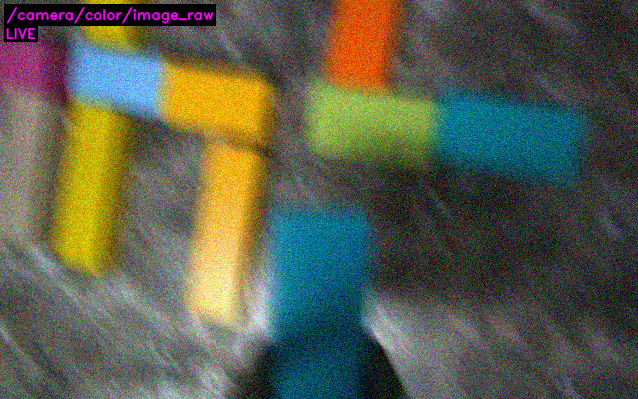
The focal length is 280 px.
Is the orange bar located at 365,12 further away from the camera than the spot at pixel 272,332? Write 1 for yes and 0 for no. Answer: 1
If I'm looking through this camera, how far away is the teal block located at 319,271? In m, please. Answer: 0.082 m, roughly.
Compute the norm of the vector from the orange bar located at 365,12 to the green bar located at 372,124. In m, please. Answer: My estimate is 0.050 m.
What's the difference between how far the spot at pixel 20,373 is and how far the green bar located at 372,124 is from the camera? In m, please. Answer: Looks like 0.062 m.
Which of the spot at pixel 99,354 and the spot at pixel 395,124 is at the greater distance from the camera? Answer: The spot at pixel 99,354 is the more distant one.
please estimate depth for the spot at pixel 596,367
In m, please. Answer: Roughly 0.140 m from the viewpoint.
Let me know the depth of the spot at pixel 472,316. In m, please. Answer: Maybe 0.147 m.
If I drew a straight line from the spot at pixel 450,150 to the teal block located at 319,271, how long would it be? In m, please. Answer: I'd say 0.088 m.
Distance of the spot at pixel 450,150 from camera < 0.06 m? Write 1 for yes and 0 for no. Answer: 0
